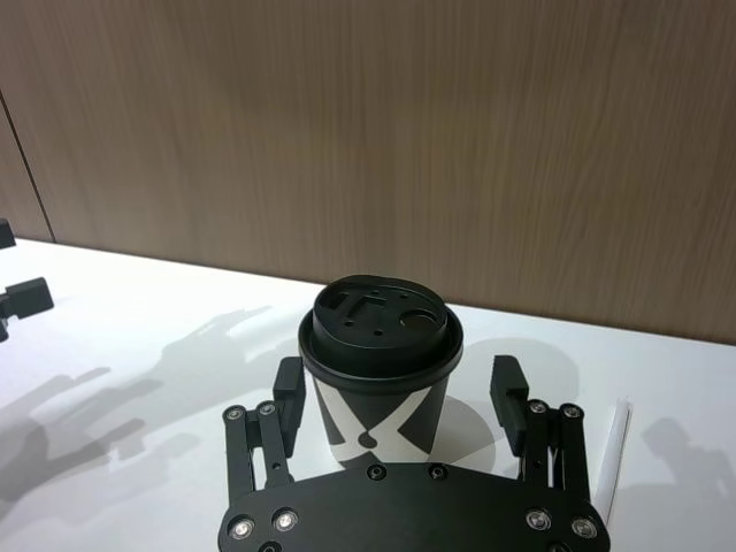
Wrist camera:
What's the depth of the thin white straw seen at <620, 452> in this frame in cm? Digits only.
Answer: 28.8
What's the 3D distance pixel <441, 419> to the thin white straw seen at <620, 452> in cm? Digits only.
Answer: 11.6
How far does pixel <117, 266> lie from the point of view of this shot in cm? Digits only.
Answer: 54.2
